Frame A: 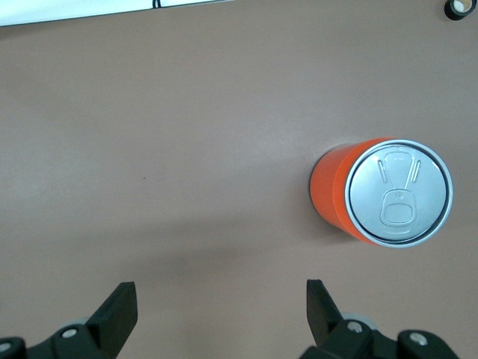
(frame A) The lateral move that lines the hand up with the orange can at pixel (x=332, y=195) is one hundred sixty-seven millimetres right.
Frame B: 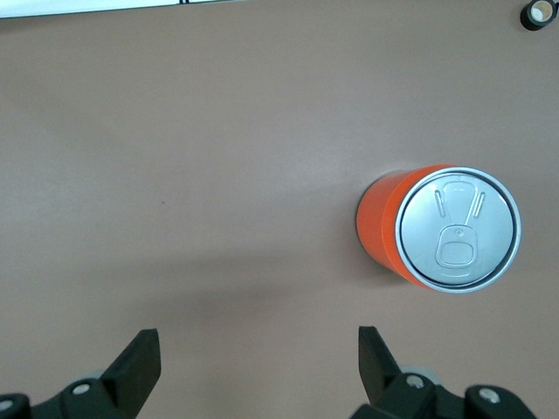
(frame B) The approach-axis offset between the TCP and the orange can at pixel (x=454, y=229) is two hundred seventy-three millimetres.
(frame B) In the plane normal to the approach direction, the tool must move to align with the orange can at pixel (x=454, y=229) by two hundred thirty-eight millimetres right and three millimetres up.
